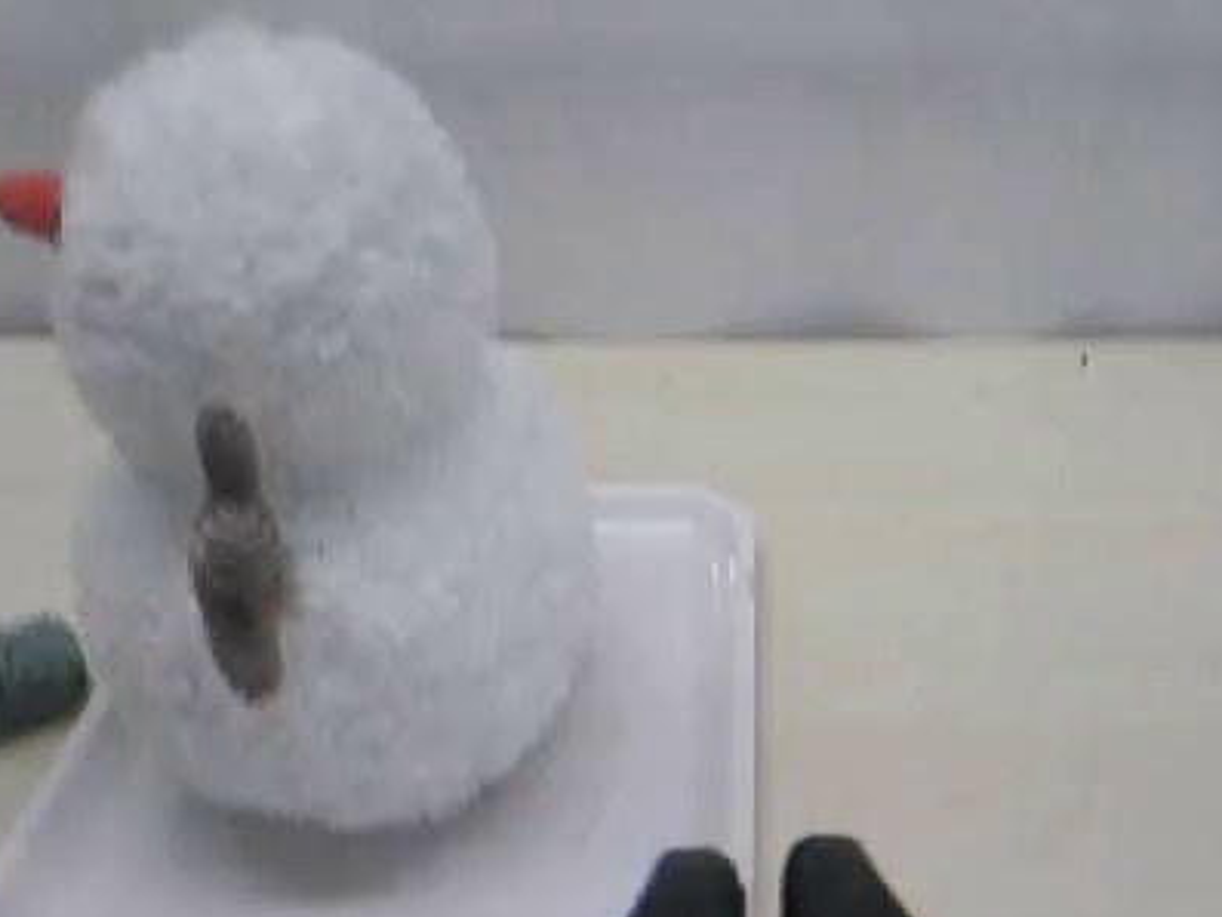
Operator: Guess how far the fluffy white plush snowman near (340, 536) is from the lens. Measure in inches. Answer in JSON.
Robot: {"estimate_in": 13.4}
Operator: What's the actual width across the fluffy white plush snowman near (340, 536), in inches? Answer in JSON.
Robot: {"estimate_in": 4.1}
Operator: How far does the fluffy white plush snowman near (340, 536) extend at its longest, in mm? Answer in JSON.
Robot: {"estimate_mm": 190}
